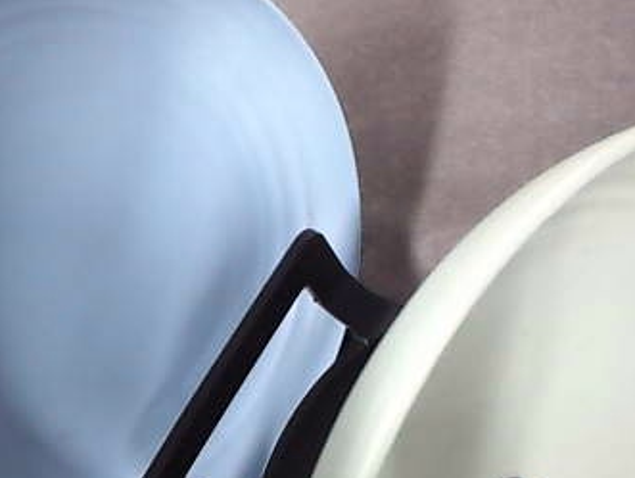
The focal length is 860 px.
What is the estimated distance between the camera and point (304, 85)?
0.951 feet

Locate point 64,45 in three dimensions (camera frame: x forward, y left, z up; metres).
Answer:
(0.246, 0.072, 0.055)

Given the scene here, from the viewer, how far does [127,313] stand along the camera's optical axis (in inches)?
11.11

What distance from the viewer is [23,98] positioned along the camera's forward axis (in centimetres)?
24.4

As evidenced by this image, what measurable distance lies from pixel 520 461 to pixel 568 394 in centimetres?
1.9

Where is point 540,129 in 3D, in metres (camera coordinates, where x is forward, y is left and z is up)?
(0.361, -0.088, 0.043)

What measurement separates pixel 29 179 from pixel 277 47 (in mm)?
88

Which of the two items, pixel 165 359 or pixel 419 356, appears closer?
pixel 419 356

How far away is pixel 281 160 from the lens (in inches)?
11.71

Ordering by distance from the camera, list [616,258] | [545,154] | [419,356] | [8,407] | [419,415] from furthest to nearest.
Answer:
[545,154], [8,407], [616,258], [419,415], [419,356]

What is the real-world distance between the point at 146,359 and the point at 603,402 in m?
0.148

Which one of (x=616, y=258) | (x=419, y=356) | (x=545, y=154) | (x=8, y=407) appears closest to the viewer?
(x=419, y=356)

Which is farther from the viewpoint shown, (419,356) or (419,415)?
(419,415)

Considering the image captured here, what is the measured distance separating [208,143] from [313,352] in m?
0.085

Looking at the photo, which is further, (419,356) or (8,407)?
(8,407)

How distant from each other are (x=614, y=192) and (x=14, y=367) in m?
0.178

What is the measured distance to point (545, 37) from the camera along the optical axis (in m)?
0.381

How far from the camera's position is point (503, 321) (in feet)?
0.572

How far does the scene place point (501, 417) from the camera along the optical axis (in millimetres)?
183

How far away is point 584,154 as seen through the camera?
157mm

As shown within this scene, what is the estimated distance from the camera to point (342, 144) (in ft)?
0.990

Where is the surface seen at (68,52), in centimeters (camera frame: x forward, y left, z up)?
(24.8, 7.1, 5.3)

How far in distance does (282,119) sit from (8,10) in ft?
0.320
